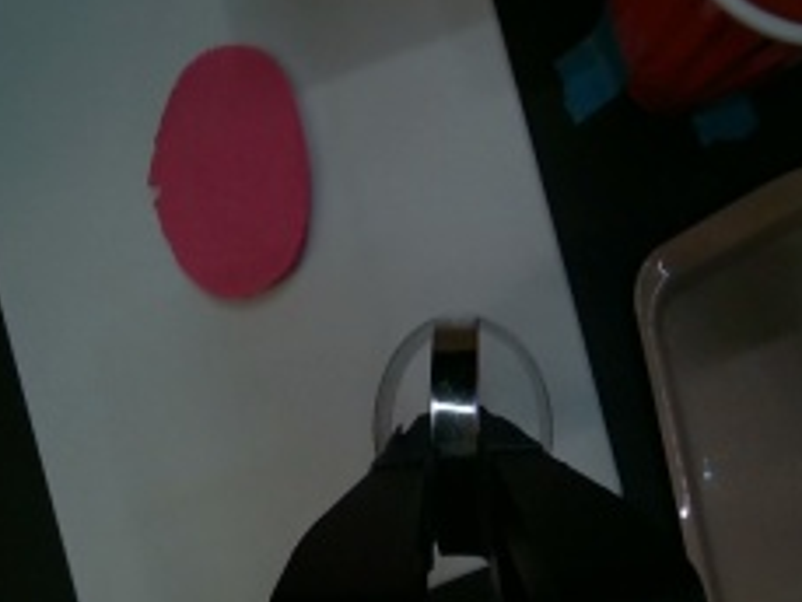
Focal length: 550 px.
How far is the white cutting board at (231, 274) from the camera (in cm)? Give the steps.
Actual size ≈ 27.3 cm
Opposite edges: (11, 332), (540, 194)
Size in pixels = sqrt((540 - 11)^2 + (332 - 194)^2) = 547 px
Distance from the camera = focal length * actual size / size in pixels = 550 * 27.3 / 547 = 27.4 cm
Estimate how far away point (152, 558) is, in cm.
27.6
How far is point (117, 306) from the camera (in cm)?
27.5
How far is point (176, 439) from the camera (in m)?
0.273
